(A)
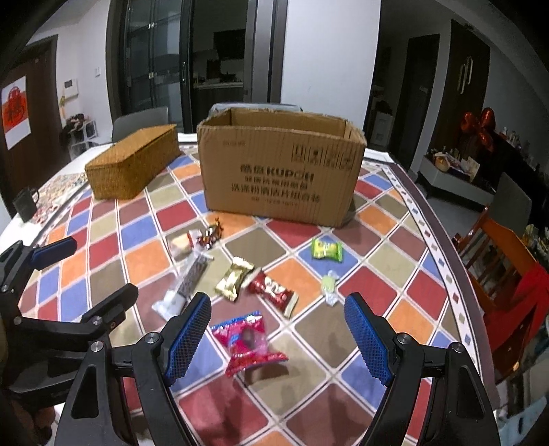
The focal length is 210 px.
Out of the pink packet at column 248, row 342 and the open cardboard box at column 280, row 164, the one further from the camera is the open cardboard box.
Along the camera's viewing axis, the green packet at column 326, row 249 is 28.8 cm out.
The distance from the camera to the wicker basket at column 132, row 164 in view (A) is 34.8 cm.
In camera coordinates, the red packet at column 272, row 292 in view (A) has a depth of 22.8 cm.
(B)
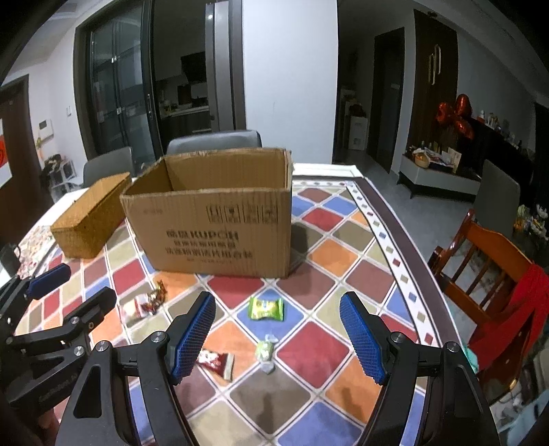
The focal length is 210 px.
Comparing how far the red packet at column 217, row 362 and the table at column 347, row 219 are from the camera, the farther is the table.
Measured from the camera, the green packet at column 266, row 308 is 26.2 cm away.
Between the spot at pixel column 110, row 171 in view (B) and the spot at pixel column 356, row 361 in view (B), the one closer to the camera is the spot at pixel column 356, row 361 in view (B).
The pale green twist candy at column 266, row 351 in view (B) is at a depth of 21.7 cm.
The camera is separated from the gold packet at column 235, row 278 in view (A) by 24.8 cm.
